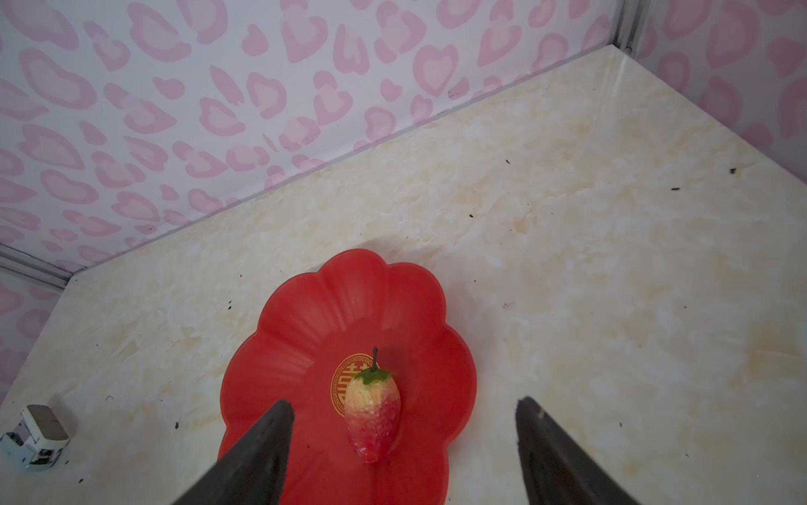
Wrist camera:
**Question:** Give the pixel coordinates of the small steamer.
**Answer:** The camera can't see the small steamer from here.

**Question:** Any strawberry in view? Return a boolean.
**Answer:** True

